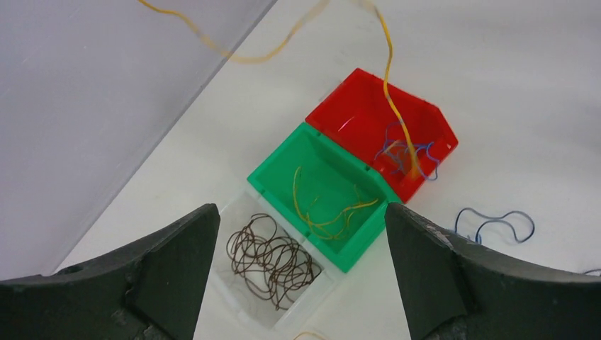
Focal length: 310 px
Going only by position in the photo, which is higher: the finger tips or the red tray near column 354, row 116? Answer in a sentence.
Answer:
In the photo, the red tray near column 354, row 116 appears higher than the finger tips.
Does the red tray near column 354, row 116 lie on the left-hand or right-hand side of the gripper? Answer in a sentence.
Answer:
The side of the gripper that the red tray near column 354, row 116 is on is the right.
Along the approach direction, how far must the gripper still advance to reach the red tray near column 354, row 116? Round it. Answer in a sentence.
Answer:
The approach-axis offset between the TCP and the red tray near column 354, row 116 is 0.32 meters.
